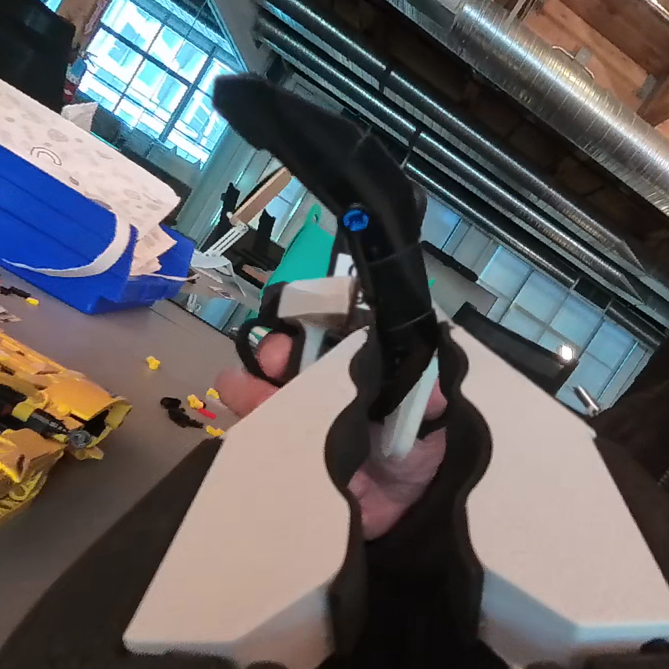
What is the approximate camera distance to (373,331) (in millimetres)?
127

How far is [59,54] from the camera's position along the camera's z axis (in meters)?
1.64

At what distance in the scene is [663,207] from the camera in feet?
12.31

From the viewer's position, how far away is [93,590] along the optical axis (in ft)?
0.24

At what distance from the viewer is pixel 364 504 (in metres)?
0.26

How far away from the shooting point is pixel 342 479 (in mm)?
95

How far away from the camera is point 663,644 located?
0.06m
